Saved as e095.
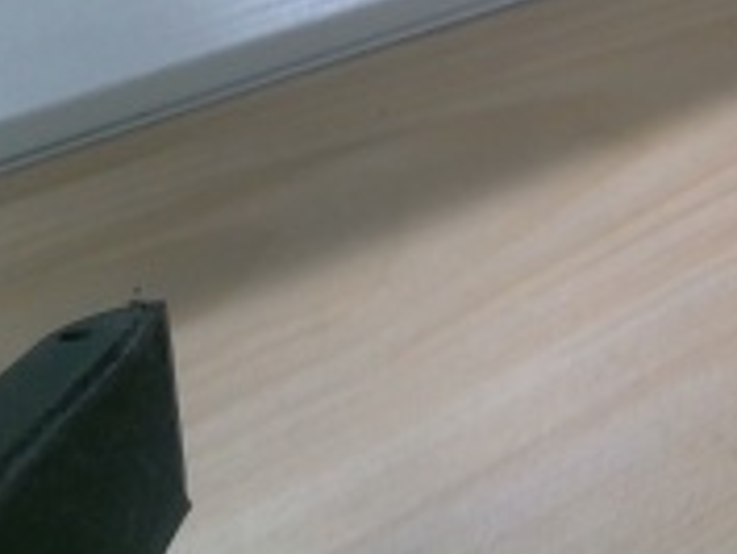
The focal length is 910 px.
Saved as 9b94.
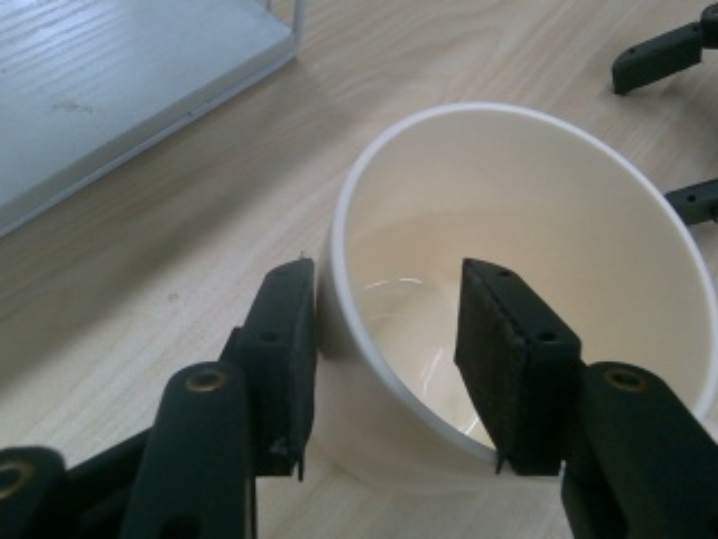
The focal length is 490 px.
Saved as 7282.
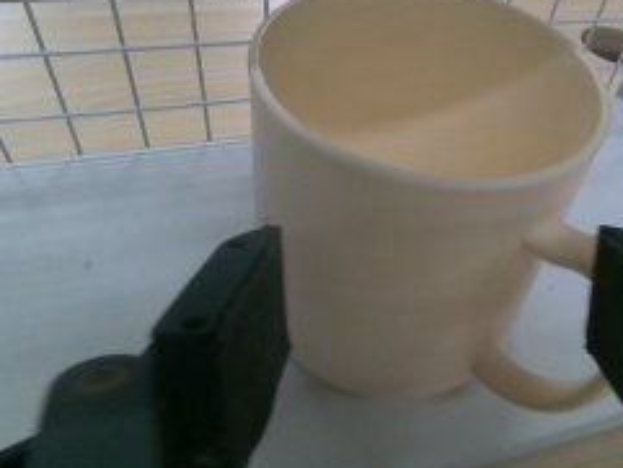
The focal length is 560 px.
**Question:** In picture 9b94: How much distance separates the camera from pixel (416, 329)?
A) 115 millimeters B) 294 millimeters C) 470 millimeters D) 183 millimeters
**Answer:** D)

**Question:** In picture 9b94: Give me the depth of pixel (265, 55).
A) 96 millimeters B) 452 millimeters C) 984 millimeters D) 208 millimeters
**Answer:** D)

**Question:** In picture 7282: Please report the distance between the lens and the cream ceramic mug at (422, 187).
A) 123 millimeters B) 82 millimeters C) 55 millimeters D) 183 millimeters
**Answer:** B)

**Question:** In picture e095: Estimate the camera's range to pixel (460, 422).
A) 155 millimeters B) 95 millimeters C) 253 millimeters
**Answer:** A)

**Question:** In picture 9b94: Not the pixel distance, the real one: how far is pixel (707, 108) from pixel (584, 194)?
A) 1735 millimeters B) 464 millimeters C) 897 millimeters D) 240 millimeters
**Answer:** D)

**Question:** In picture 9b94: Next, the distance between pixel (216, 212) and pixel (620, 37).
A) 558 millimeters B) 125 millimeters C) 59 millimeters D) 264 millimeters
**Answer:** D)

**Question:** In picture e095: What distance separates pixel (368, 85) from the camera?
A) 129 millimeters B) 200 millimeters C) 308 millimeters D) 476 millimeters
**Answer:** B)

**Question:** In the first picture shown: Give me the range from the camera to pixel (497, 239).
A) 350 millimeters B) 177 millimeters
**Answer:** B)

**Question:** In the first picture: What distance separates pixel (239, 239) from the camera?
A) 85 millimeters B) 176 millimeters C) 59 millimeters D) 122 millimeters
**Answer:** B)

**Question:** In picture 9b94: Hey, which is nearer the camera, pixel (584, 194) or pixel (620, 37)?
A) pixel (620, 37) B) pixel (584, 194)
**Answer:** B)

